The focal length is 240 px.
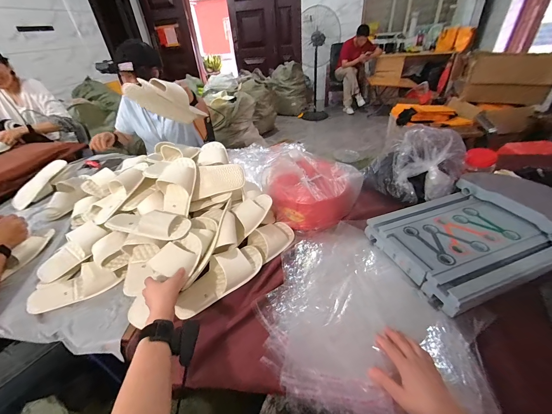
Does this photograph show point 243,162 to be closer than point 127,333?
No

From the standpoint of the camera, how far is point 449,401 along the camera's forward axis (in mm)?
374

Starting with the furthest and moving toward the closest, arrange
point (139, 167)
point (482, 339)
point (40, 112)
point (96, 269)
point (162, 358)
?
1. point (40, 112)
2. point (139, 167)
3. point (96, 269)
4. point (482, 339)
5. point (162, 358)

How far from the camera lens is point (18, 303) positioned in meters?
0.651

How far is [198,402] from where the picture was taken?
60.2 centimetres

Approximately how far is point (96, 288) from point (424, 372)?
0.772 meters

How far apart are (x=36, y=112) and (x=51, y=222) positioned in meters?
1.223

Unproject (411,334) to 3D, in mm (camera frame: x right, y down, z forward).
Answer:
(282, 267, 511)

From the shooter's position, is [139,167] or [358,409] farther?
[139,167]

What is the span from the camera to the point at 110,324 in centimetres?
60.0

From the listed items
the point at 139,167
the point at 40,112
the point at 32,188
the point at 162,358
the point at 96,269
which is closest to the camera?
the point at 162,358

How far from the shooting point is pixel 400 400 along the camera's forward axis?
401 millimetres

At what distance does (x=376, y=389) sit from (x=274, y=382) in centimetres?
18.3

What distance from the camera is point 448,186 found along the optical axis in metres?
0.861

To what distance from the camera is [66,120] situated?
5.548ft

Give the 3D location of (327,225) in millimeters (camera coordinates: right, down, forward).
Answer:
(173, 62, 823)

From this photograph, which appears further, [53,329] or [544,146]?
[544,146]

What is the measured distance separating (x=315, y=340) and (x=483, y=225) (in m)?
0.604

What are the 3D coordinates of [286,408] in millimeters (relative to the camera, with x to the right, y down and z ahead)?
(22, 422, 513)

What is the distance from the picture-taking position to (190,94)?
103.6 cm

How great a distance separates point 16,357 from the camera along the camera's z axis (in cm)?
68.8

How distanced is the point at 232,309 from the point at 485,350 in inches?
22.66

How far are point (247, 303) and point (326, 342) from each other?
7.98 inches
